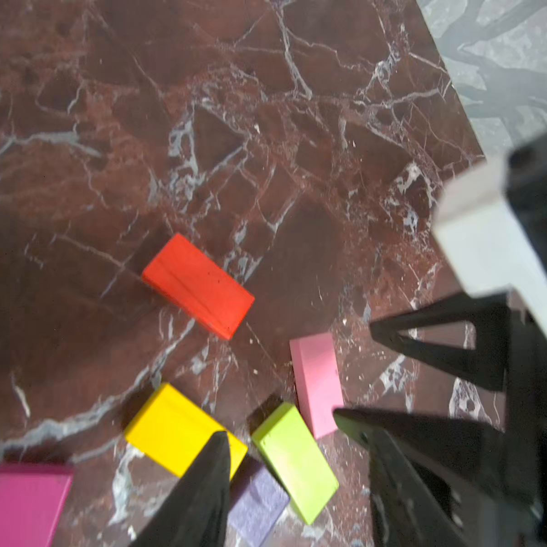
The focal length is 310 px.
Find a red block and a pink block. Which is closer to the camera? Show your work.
Red block: pixel (181, 272), depth ≈ 17.3 cm
Pink block: pixel (312, 350), depth ≈ 21.6 cm
Comparison: 17.3 < 21.6
Closer to the camera: red block
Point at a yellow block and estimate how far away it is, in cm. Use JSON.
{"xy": [172, 428], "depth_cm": 15.8}
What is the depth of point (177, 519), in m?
0.063
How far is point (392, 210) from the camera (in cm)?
30.8
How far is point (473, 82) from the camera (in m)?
0.491
